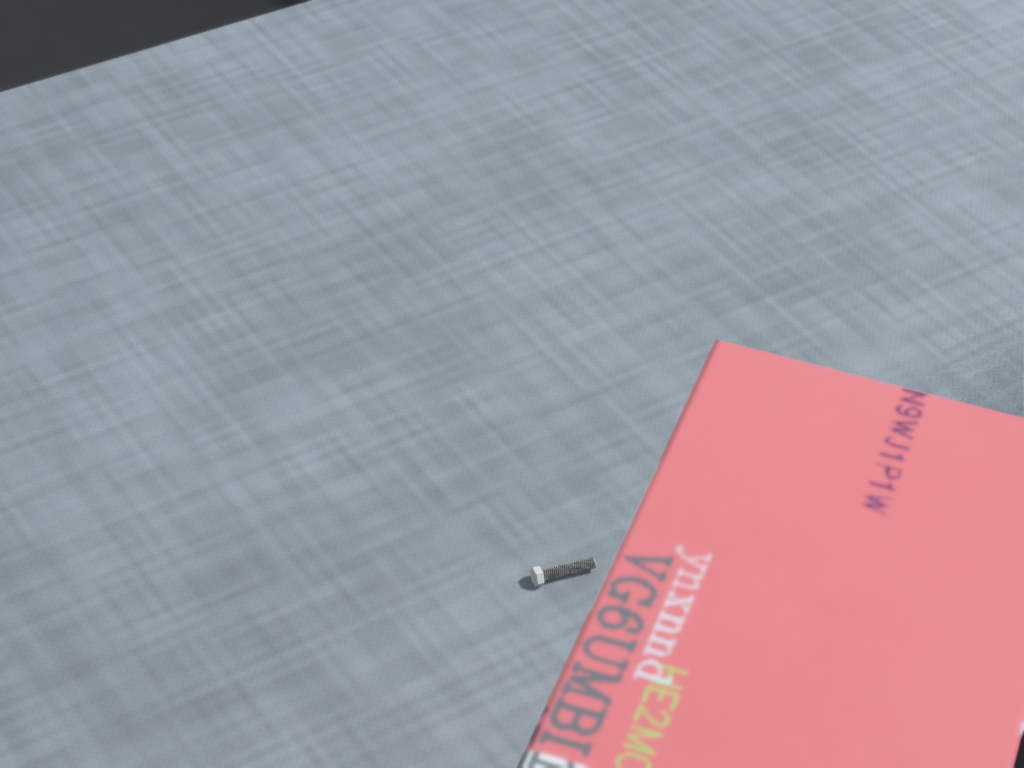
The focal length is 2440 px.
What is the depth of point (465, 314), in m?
0.725
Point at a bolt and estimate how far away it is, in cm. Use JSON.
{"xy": [560, 570], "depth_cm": 64.0}
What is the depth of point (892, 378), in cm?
71.1
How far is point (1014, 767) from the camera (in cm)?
53.8
